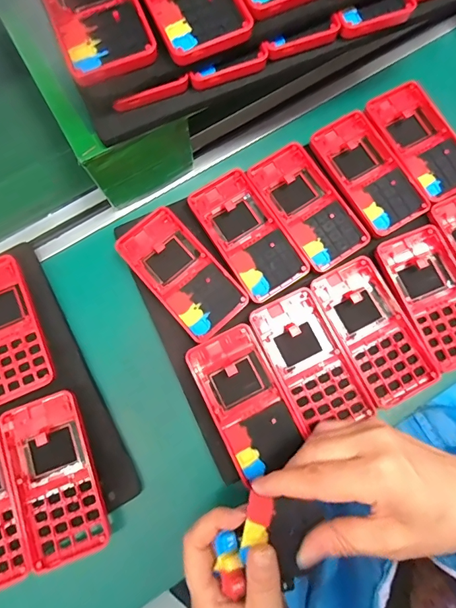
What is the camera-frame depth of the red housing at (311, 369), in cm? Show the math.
Edges: (294, 290), (354, 420)
Actual size parallel to the image plane: about 12.2 cm
Apparent size = sqrt((354 - 294)^2 + (420 - 290)^2) = 143 px
Focal length: about 410 px
Depth = focal length * actual size / apparent size = 410 * 12.2 / 143 = 35.0 cm
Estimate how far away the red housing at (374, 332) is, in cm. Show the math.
Edges: (337, 266), (411, 396)
Actual size parallel to the image plane: about 13.1 cm
Apparent size = sqrt((411 - 337)^2 + (396 - 266)^2) = 150 px
Depth = focal length * actual size / apparent size = 410 * 13.1 / 150 = 35.8 cm
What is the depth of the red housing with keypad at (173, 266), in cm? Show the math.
Edges: (137, 222), (226, 324)
Actual size parallel to the image plane: about 12.2 cm
Apparent size = sqrt((226 - 137)^2 + (324 - 222)^2) = 135 px
Depth = focal length * actual size / apparent size = 410 * 12.2 / 135 = 37.1 cm
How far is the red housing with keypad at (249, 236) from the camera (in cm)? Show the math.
Edges: (209, 183), (285, 289)
Actual size parallel to the image plane: about 12.1 cm
Apparent size = sqrt((285 - 209)^2 + (289 - 183)^2) = 130 px
Depth = focal length * actual size / apparent size = 410 * 12.1 / 130 = 38.2 cm
